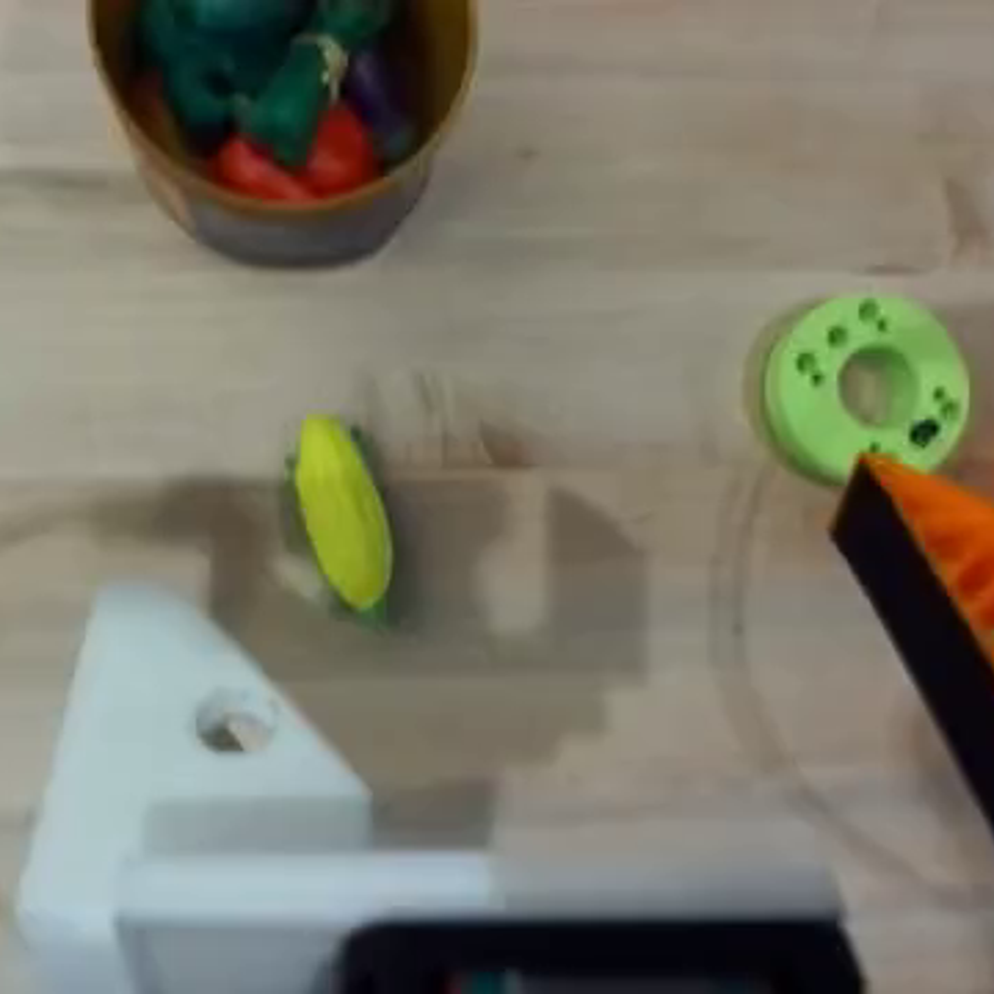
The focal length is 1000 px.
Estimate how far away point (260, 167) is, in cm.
39.8
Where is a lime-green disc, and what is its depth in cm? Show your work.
Location: (873, 340)
Endpoints: (763, 389), (967, 389)
Apparent size = 967 - 763 = 204 px
Real size: about 9.4 cm
Depth = focal length * real size / apparent size = 1000 * 9.4 / 204 = 46.1 cm
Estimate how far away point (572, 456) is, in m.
0.474
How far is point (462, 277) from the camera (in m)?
0.492
